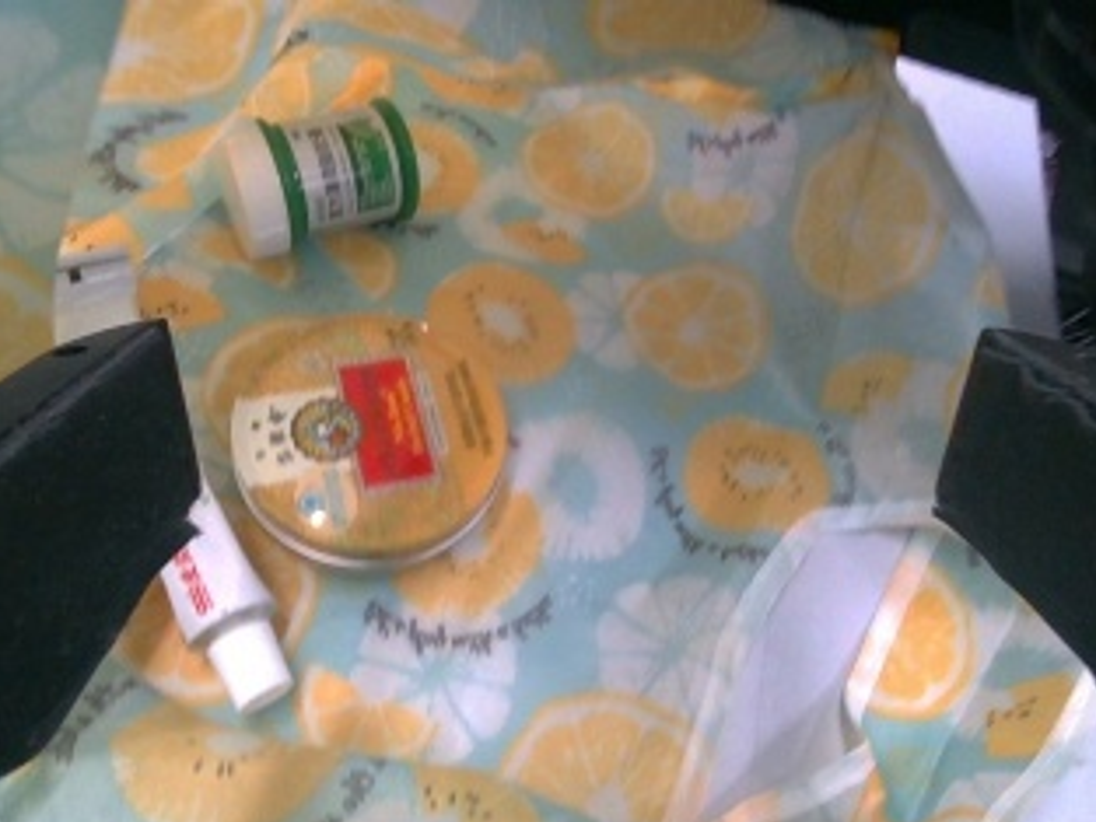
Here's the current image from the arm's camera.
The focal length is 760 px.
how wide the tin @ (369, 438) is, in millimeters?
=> 68 millimeters
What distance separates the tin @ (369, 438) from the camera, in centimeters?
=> 19.3 centimeters
